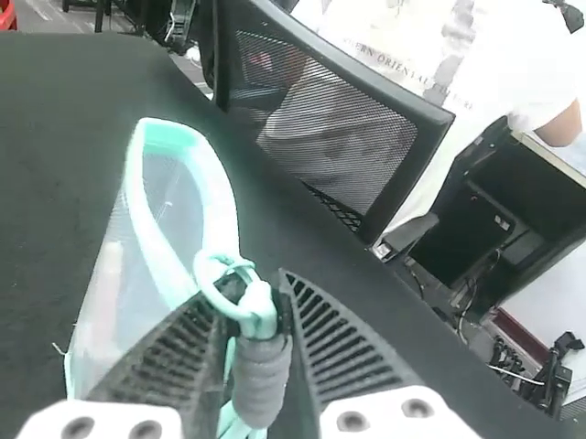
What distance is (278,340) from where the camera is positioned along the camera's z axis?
0.119 meters

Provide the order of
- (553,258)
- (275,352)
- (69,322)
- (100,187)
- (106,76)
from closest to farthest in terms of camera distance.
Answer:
(275,352) < (69,322) < (100,187) < (106,76) < (553,258)

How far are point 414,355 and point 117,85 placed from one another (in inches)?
19.93

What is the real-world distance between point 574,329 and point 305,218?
4.345 feet

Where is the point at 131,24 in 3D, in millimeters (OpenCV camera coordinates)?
(-753, -913, 2013)

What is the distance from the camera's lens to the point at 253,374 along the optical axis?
0.393 feet

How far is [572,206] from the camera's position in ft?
3.992

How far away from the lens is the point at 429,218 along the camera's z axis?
822 millimetres

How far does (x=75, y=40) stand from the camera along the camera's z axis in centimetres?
60.6

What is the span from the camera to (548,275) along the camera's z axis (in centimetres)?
140.0

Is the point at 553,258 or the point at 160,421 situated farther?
the point at 553,258

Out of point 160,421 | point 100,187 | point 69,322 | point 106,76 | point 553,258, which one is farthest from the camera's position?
point 553,258

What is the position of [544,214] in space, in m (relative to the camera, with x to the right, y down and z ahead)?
(0.784, 0.003, 1.277)

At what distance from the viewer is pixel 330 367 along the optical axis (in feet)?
0.289

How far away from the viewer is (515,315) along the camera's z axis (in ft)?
4.932

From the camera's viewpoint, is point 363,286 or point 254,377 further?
point 363,286

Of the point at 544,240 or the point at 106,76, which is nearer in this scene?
the point at 106,76

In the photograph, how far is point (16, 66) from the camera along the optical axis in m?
0.514

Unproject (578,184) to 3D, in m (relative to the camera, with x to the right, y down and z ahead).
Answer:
(0.823, -0.083, 1.181)

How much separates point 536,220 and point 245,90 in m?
1.077

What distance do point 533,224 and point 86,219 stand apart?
132.2 cm

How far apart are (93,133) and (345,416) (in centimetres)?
49.0

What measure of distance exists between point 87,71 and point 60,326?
38.1 cm
